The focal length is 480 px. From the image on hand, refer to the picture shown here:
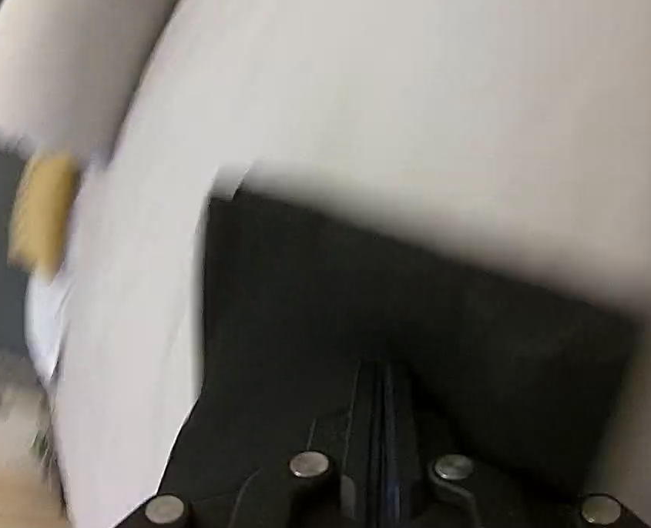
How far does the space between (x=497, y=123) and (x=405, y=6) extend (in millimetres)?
96

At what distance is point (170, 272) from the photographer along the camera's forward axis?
0.395m

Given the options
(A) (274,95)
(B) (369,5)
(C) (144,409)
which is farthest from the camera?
(C) (144,409)

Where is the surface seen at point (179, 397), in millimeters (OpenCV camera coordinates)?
(-109, 97, 328)

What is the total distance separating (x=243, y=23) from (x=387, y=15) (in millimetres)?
235

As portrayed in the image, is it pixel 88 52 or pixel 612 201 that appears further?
pixel 88 52

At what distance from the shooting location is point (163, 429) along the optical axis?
35.0cm

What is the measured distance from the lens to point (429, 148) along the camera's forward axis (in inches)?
6.65

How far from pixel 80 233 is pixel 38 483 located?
50.83 inches

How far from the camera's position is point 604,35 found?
114 mm

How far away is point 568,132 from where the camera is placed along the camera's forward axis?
122mm

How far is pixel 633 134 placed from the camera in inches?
4.09

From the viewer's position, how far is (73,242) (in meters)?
1.307

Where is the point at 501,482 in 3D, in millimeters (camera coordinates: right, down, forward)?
(29, 38, 71)

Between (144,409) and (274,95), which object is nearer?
(274,95)

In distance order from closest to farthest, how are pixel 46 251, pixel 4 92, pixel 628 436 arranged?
pixel 628 436 → pixel 4 92 → pixel 46 251

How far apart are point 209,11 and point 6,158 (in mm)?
1452

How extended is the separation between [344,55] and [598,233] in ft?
0.567

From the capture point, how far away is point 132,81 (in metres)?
0.837

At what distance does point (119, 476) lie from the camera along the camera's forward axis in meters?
0.470

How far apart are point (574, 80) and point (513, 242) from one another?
5.5 cm

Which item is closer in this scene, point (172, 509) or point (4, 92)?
point (172, 509)

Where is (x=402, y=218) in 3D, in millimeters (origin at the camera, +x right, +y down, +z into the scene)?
(28, -17, 172)
